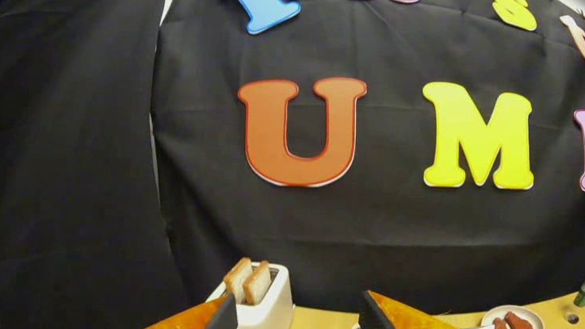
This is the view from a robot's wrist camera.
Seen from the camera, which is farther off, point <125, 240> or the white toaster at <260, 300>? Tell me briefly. Point <125, 240>, by depth.
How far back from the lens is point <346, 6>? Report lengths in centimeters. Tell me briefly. 54.9 cm.
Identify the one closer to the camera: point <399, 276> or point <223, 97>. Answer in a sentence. The closer one is point <399, 276>.
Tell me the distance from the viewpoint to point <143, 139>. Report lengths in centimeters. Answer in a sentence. The depth is 59.1 cm.
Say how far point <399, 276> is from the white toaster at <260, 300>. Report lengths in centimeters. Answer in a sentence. That's roughly 34.2 cm.
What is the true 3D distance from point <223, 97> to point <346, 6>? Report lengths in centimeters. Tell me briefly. 42.9 cm or so.
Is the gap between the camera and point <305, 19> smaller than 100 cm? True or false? true
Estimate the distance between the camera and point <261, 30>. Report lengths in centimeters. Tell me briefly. Looks like 60.2 cm.
